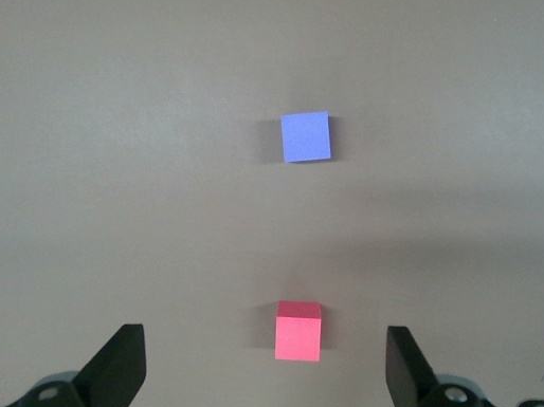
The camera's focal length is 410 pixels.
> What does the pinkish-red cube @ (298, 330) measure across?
~0.062 m
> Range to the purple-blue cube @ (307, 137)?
~0.530 m
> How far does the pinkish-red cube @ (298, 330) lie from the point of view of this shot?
~0.557 m
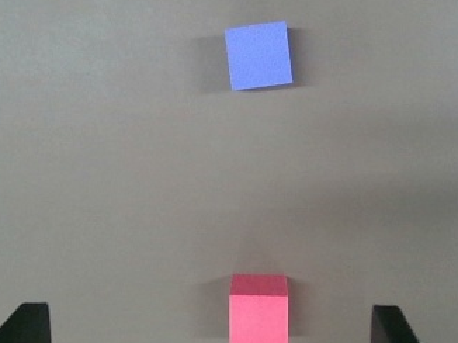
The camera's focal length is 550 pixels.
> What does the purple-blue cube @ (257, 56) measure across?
~0.060 m
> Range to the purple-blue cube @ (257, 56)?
~0.533 m
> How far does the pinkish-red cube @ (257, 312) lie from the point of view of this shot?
~0.559 m
